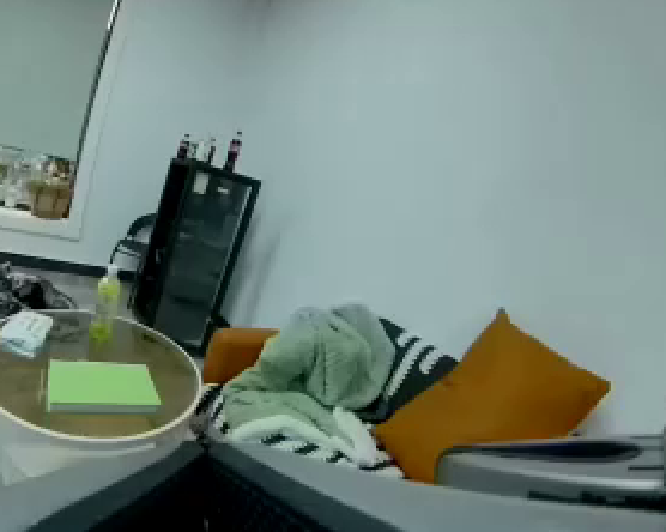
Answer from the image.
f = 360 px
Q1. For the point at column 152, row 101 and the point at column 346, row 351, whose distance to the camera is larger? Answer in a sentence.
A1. Of the point at column 152, row 101 and the point at column 346, row 351, the more distant from the viewpoint is the point at column 152, row 101.

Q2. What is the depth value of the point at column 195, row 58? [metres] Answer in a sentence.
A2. The camera is separated from the point at column 195, row 58 by 2.42 m.

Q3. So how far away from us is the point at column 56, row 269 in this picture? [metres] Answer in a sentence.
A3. The distance between the lens and the point at column 56, row 269 is 2.13 m.

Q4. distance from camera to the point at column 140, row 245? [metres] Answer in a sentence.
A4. The distance from the camera to the point at column 140, row 245 comes out to 2.32 m.

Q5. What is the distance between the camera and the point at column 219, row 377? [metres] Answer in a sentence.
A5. The z-distance from the camera to the point at column 219, row 377 is 1.06 m.

